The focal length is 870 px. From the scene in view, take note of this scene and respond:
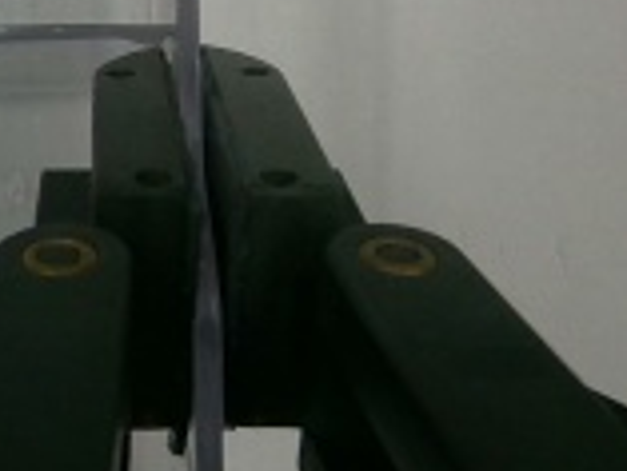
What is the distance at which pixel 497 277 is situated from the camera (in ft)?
0.61

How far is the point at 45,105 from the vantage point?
0.17m

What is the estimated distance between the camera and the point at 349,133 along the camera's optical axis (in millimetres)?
178

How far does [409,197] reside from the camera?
182 mm

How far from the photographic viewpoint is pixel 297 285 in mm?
81

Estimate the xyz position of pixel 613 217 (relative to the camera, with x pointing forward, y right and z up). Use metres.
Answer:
(0.188, 0.057, 0.004)

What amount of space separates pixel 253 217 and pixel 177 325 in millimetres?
12

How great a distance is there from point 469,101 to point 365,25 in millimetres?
25

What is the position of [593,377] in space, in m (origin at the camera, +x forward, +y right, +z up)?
(0.190, 0.053, -0.027)

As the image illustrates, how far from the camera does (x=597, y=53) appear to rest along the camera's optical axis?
18.4 cm

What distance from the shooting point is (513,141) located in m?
0.18

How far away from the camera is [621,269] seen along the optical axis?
0.19 meters

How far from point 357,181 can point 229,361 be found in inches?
4.03

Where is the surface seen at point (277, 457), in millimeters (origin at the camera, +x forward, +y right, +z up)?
(183, -8, -45)

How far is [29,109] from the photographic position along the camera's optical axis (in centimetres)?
16.8

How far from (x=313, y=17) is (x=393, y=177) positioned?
0.04 meters
